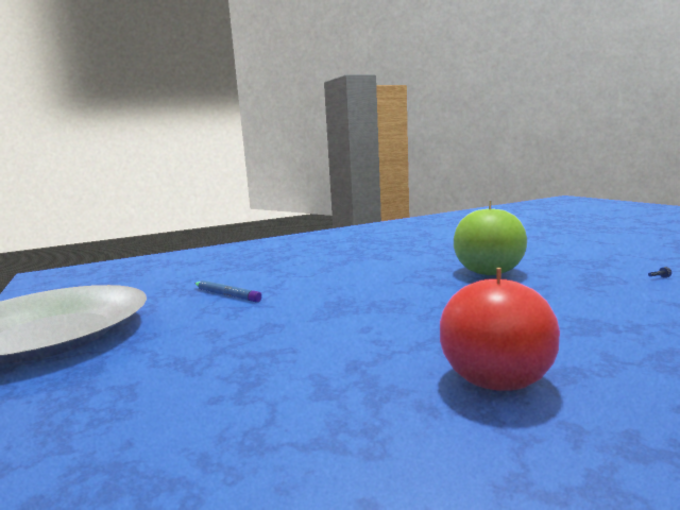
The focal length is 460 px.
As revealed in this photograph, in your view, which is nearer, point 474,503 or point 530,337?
point 474,503

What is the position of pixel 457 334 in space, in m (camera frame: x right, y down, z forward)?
(0.074, 0.050, 0.291)

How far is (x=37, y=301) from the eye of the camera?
0.501 m

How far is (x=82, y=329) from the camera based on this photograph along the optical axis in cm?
44.5

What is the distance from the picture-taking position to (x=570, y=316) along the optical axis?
16.57 inches

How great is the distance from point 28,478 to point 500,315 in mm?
278

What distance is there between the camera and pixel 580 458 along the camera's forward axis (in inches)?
9.44

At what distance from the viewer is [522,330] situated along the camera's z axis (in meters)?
0.274

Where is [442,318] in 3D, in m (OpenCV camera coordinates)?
(0.069, 0.042, 0.311)

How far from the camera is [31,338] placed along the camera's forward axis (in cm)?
43.1

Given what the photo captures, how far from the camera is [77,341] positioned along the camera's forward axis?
1.295 feet

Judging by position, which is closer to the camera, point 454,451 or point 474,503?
point 474,503

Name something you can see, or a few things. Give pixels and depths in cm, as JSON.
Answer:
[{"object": "marker", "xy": [230, 290], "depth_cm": 52.4}]

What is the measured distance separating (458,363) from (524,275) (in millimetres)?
291

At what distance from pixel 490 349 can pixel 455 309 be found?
0.034 metres

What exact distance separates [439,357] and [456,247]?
0.721 feet

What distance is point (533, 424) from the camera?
26.9cm

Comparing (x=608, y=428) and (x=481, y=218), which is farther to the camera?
(x=481, y=218)
